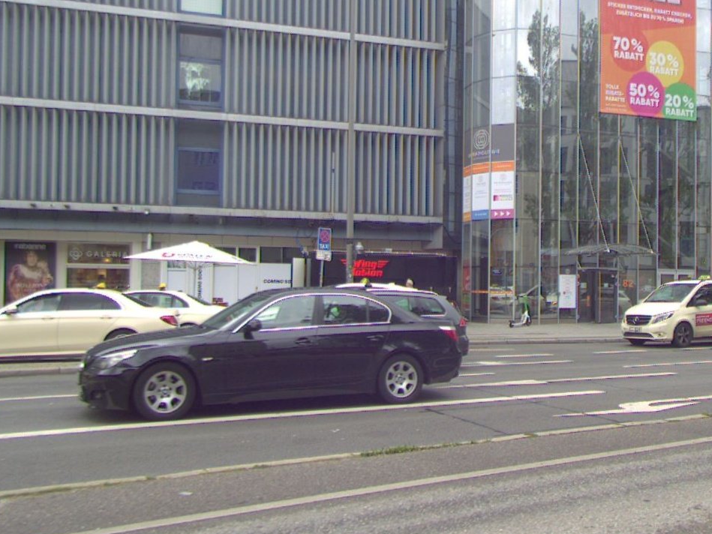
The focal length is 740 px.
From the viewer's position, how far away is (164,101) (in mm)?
32084

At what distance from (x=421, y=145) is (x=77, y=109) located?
14.8 metres

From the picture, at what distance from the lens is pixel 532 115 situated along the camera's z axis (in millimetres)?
29784

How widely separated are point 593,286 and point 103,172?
2106cm

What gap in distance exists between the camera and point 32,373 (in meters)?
11.4

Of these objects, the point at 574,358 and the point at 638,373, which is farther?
the point at 574,358

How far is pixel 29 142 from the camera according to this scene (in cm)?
3105

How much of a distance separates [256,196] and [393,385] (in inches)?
933

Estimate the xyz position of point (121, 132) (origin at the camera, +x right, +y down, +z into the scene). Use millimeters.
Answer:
(-9643, -5366, 31784)

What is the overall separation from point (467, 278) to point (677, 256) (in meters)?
10.4

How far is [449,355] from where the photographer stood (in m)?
9.88

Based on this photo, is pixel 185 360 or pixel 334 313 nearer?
pixel 185 360

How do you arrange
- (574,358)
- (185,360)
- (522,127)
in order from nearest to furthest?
(185,360)
(574,358)
(522,127)

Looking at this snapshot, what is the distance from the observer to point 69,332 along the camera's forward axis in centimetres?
1476

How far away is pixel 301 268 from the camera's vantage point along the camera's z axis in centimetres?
3040

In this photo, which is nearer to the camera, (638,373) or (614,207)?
(638,373)

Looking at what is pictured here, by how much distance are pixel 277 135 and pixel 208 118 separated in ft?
9.85

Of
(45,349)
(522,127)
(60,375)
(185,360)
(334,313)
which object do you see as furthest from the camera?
(522,127)

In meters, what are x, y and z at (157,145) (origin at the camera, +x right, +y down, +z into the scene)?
(-8.24, -4.91, 32.04)

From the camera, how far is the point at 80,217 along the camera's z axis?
32222 mm

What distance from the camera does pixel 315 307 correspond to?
34.9 feet

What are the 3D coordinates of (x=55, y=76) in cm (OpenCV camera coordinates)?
(-1230, -759, 3195)

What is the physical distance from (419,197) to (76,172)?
14792 millimetres
